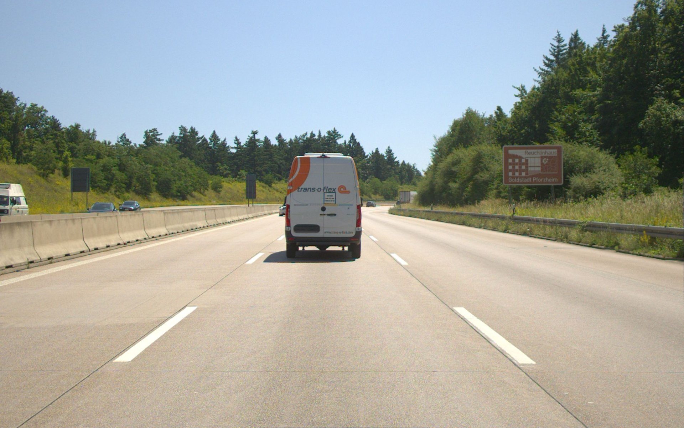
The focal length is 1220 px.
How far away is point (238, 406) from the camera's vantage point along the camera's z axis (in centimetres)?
878

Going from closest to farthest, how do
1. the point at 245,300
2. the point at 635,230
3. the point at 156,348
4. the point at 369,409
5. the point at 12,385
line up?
the point at 369,409, the point at 12,385, the point at 156,348, the point at 245,300, the point at 635,230

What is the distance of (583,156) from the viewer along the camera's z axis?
75.8 m

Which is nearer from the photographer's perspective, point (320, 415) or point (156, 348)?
point (320, 415)

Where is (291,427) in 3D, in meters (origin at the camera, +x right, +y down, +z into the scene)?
(-0.32, 1.41, 7.96)

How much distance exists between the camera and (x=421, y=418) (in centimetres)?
838

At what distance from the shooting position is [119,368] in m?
10.7

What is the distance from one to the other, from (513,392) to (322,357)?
2.53 m

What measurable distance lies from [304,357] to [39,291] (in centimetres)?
903

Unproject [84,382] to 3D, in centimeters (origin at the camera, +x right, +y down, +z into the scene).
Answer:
(-207, 139, 987)

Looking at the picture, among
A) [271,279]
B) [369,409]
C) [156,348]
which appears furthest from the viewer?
[271,279]

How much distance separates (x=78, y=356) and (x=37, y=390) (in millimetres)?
1978

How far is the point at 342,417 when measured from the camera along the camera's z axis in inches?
329

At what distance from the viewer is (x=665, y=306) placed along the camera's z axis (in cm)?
1719

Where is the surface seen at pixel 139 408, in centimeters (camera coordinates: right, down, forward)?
(-143, 141, 872)

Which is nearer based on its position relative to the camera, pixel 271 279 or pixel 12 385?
pixel 12 385

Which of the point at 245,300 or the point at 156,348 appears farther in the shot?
the point at 245,300

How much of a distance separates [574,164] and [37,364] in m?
65.0

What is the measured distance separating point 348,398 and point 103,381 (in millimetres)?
2103

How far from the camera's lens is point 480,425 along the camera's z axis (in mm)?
8097

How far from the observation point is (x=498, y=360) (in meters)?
11.4

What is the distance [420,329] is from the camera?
14.1 metres

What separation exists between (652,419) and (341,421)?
2.14 meters
